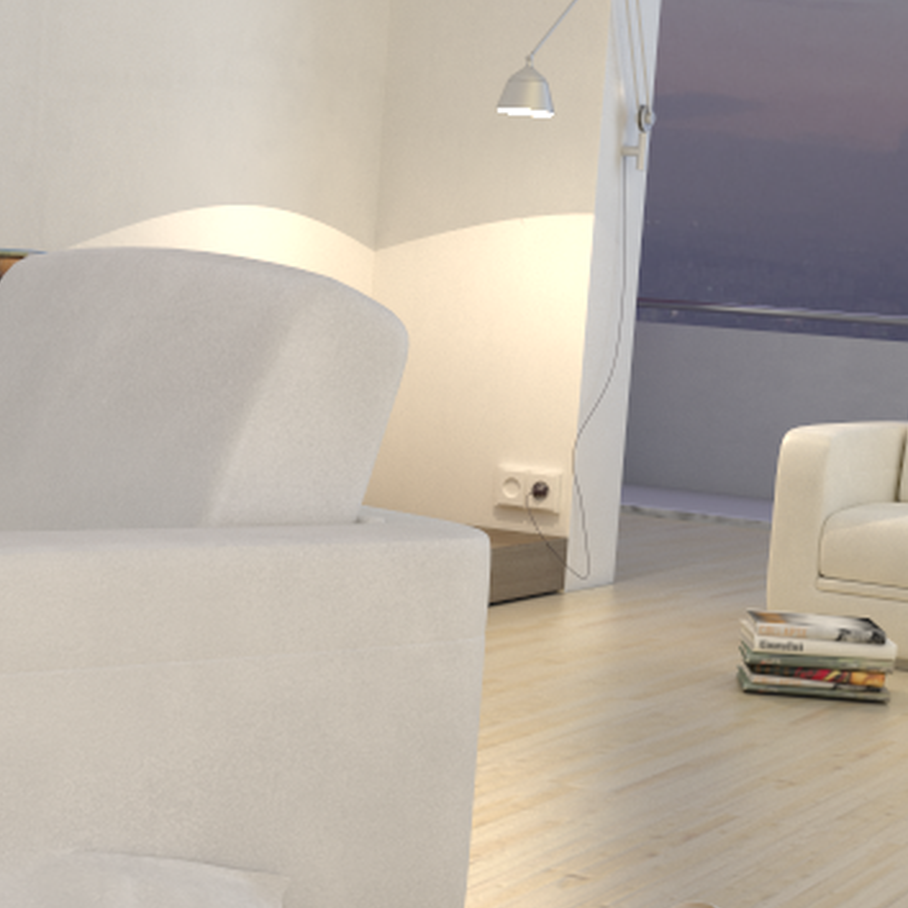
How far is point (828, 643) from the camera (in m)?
5.153
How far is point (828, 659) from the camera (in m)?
5.163
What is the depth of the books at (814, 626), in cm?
516.8
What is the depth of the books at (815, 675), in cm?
517.6
